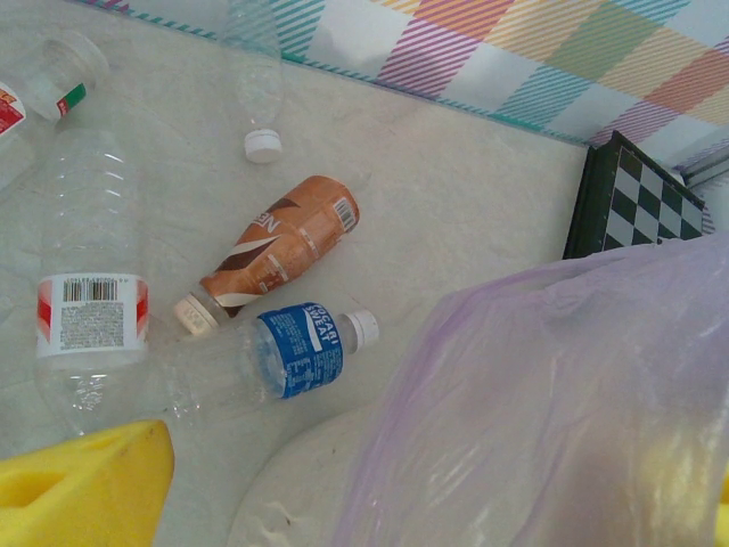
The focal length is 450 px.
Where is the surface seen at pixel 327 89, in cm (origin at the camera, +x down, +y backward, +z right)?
(-19.9, -47.8, -3.3)

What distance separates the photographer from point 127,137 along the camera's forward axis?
0.372 meters

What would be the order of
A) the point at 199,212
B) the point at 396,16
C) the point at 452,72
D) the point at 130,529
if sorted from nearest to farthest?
the point at 130,529, the point at 199,212, the point at 396,16, the point at 452,72

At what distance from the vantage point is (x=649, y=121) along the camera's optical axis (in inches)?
24.88

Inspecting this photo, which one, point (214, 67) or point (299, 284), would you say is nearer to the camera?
point (299, 284)

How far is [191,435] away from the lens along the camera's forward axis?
31.8 cm

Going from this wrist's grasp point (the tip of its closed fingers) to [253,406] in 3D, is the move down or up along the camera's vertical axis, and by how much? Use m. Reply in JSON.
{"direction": "down", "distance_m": 0.064}

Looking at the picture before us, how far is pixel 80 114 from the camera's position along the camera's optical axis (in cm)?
36.3

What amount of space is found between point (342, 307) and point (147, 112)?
24.1 centimetres

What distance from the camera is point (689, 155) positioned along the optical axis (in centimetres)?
71.8

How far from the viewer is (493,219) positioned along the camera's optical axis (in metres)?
0.514

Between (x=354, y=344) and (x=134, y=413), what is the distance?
161 millimetres

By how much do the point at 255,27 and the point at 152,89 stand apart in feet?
0.395

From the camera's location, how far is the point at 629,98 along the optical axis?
0.584m

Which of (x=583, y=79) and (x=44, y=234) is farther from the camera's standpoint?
(x=583, y=79)

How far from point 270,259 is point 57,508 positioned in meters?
0.279

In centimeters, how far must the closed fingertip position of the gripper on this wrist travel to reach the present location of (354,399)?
29.2

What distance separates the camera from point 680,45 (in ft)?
1.669

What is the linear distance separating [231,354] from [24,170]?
0.210m

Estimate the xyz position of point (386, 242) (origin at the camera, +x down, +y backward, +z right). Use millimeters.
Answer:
(-32, -443, 28)

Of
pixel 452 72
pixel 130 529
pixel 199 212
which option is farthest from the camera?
pixel 452 72

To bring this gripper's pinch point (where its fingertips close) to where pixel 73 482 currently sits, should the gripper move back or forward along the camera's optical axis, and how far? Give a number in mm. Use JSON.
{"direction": "back", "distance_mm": 28}

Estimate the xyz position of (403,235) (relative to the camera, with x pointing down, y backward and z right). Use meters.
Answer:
(-0.040, -0.454, 0.046)

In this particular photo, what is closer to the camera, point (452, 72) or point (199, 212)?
point (199, 212)

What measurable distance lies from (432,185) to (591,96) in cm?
27.2

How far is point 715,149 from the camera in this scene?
27.94 inches

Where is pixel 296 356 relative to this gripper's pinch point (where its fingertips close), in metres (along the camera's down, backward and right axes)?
(0.020, -0.211, -0.042)
